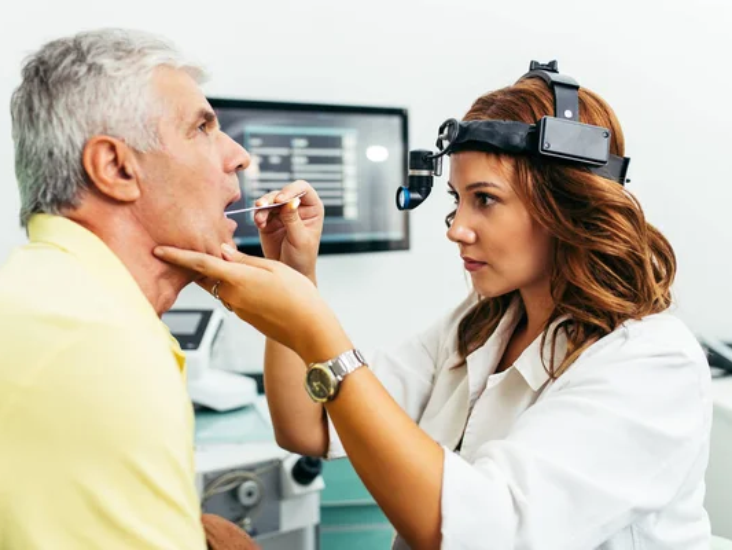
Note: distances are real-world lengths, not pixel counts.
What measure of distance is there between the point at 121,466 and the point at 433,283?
1.66m

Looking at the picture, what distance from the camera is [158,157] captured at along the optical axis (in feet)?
3.13

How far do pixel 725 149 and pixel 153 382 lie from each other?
7.65 feet

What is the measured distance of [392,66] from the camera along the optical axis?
6.89ft

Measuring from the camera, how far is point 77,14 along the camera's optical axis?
179 cm

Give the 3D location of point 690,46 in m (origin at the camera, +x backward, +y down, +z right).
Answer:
(-2.36, -0.78, 1.10)

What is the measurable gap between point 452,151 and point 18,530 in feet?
2.86

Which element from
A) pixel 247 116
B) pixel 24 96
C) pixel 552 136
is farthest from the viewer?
pixel 247 116

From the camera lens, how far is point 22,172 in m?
0.93

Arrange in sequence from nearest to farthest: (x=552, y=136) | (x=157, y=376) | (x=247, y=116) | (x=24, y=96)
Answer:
(x=157, y=376), (x=24, y=96), (x=552, y=136), (x=247, y=116)

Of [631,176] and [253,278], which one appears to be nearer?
[253,278]

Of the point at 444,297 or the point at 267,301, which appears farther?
the point at 444,297

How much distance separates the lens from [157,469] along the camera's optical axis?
688 mm

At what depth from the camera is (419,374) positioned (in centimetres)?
143

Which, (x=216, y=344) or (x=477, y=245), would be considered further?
(x=216, y=344)

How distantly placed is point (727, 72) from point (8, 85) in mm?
2282

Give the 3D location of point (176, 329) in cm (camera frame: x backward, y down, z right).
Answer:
(-179, 14, -50)

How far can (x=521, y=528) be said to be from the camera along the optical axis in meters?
0.92

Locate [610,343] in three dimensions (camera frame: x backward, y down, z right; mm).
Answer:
(-1083, 107, 383)

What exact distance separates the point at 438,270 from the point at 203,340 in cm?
84

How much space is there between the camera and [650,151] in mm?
2379

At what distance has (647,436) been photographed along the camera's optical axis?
975mm

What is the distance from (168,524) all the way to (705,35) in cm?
241
